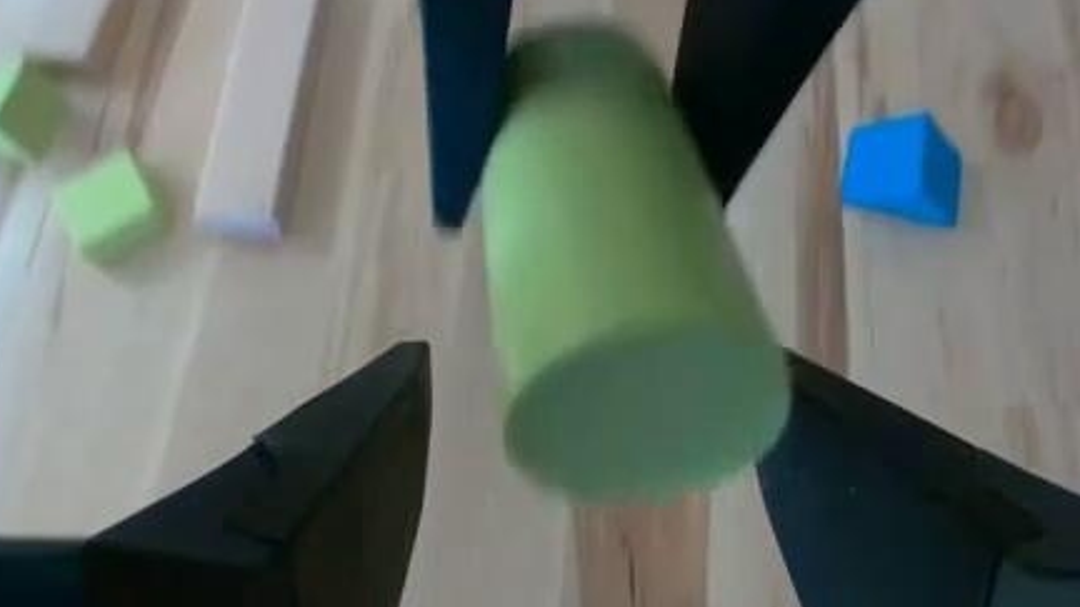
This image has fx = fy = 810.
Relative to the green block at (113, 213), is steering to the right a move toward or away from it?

Away from.

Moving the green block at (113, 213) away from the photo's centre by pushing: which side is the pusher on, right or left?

Right.

